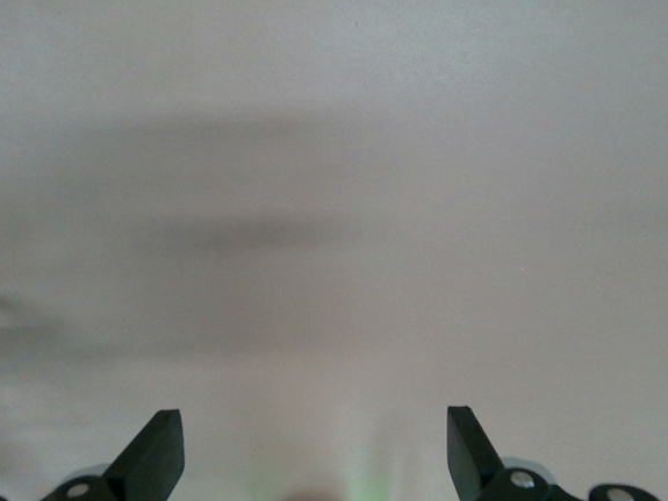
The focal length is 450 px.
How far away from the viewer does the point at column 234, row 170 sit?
50.7 cm

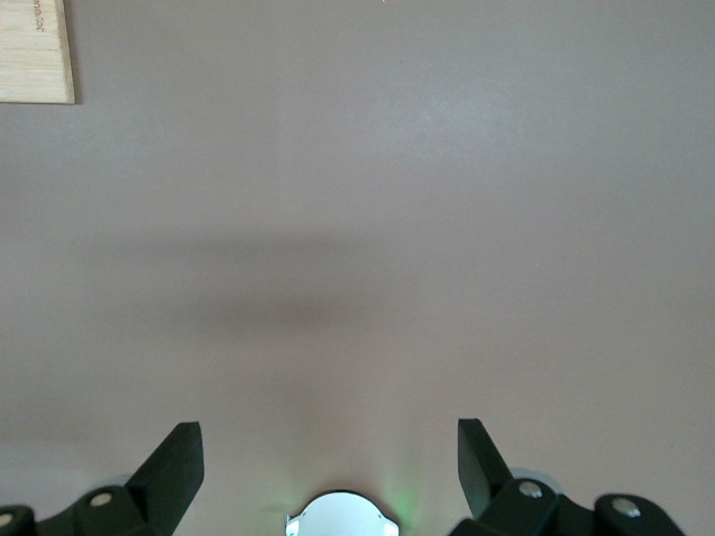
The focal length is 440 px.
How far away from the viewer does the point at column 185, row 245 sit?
63.7 cm

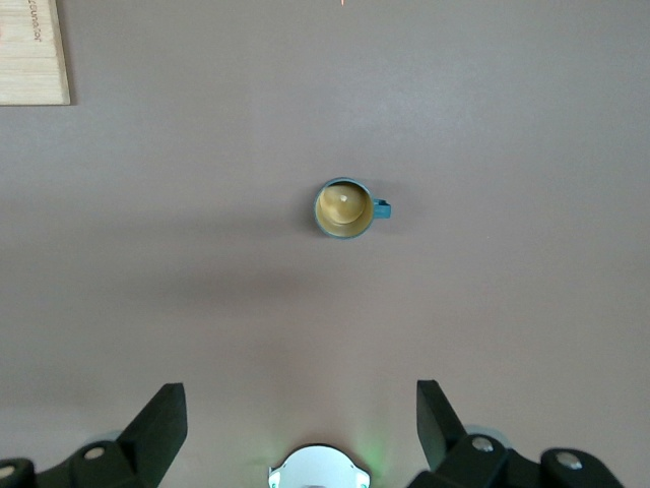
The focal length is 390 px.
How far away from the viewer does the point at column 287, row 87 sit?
58.8 cm

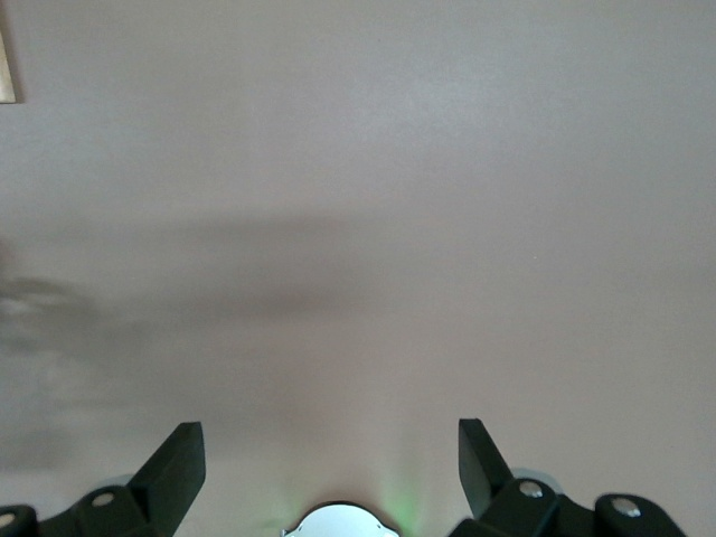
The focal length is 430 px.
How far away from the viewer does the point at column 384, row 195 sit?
55.9 cm

